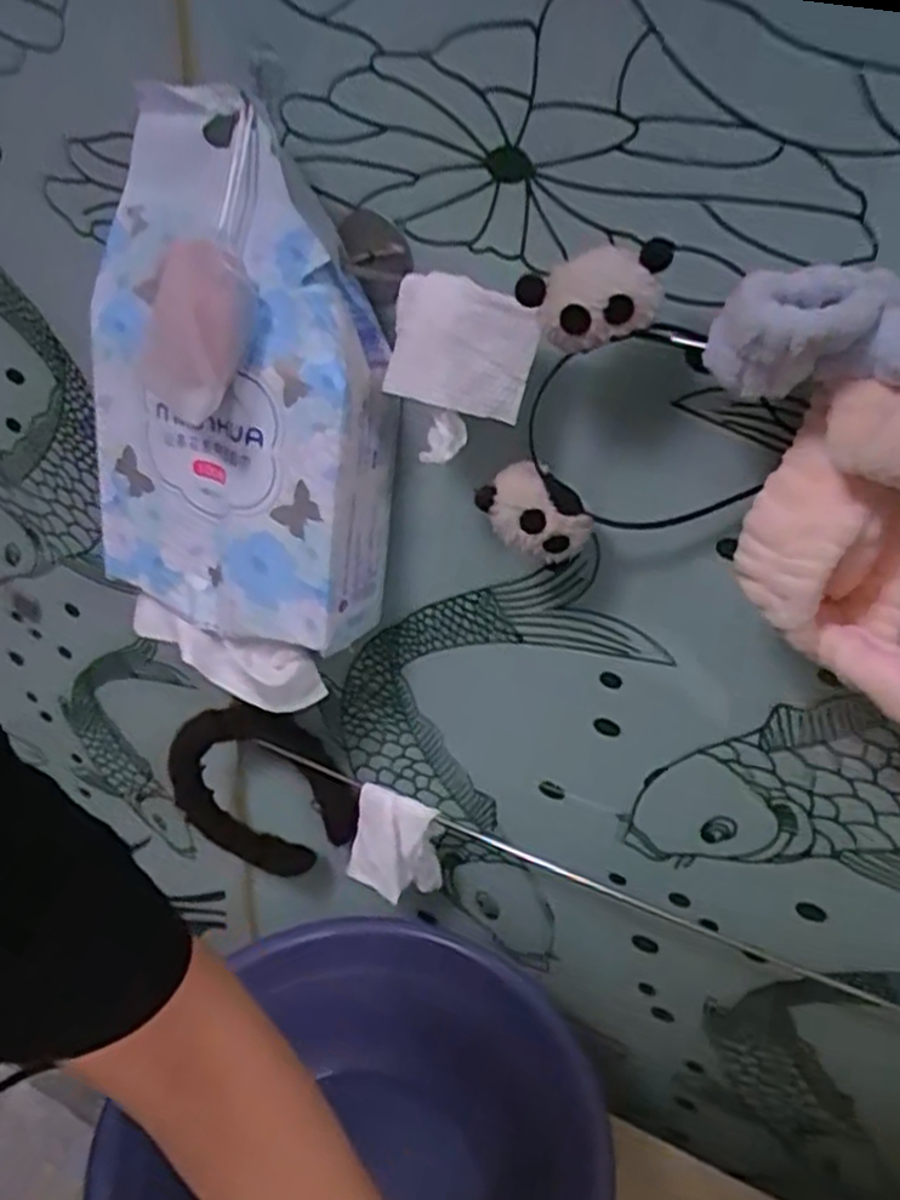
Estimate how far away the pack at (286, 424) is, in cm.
59.3
